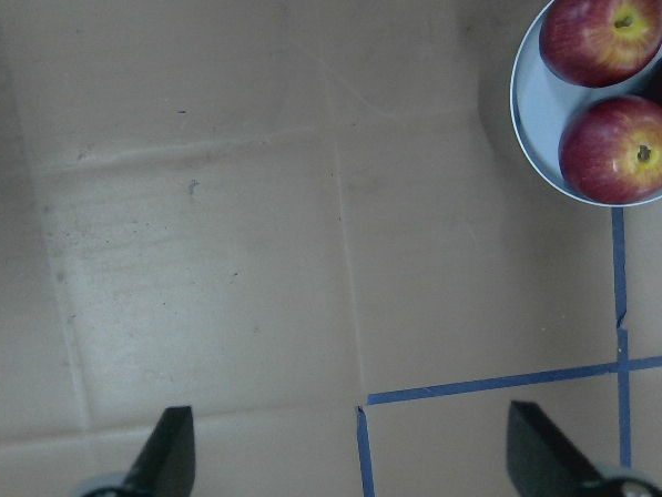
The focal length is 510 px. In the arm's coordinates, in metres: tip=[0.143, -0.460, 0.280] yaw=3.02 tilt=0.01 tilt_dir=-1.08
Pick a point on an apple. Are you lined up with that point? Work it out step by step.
Apple: pixel (611, 141)
Where the gripper would land: (326, 270)
Gap right in the picture: about 0.201 m
Gap up in the picture: about 0.102 m
Picture right, in the arm's axes = (cos(yaw), sin(yaw)) = (cos(3.02), sin(3.02)) = (-0.993, 0.121)
Picture up, in the arm's axes = (-sin(yaw), cos(yaw)) = (-0.121, -0.993)
Move = gap right * picture right + gap up * picture up = 0.201 * (-0.993, 0.121) + 0.102 * (-0.121, -0.993) = (-0.212, -0.077) m
Goal = tip + move = (0.143, -0.460) + (-0.212, -0.077) = (-0.069, -0.537) m
Distance to move = sqrt((-0.212)^2 + (-0.077)^2) = 0.226 m
Lined up (within 0.02 m)? 0.226 >= 0.02, so no
